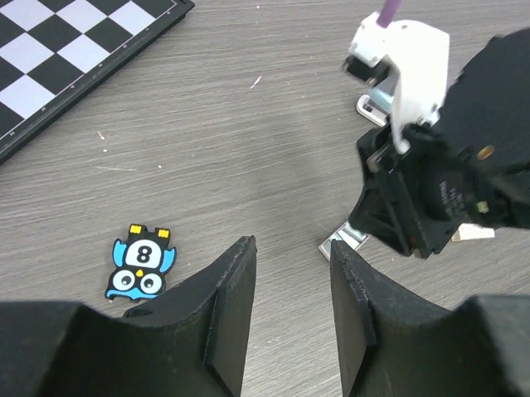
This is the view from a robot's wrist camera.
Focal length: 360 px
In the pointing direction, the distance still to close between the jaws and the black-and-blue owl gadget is 88 mm.
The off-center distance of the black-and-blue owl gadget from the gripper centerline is 137 mm to the left.
